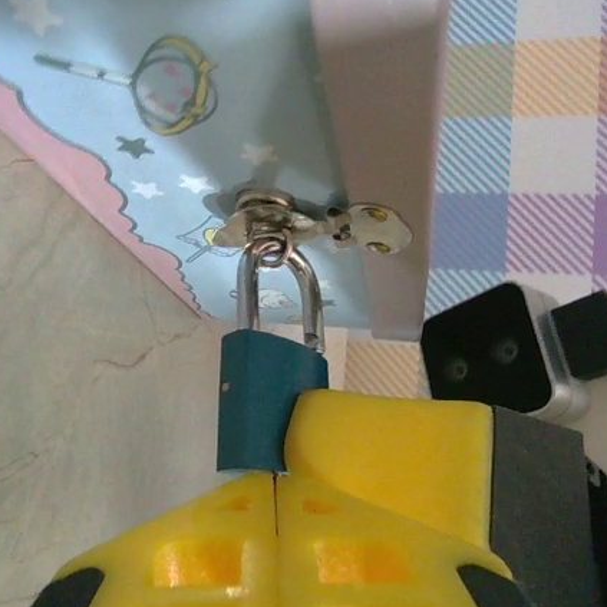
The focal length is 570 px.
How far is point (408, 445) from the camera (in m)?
0.10
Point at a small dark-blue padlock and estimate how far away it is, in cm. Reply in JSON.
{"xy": [267, 369], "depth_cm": 10.0}
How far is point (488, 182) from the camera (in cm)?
63.9
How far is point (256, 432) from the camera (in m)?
0.10
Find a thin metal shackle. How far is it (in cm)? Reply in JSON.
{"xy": [257, 248], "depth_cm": 11.0}
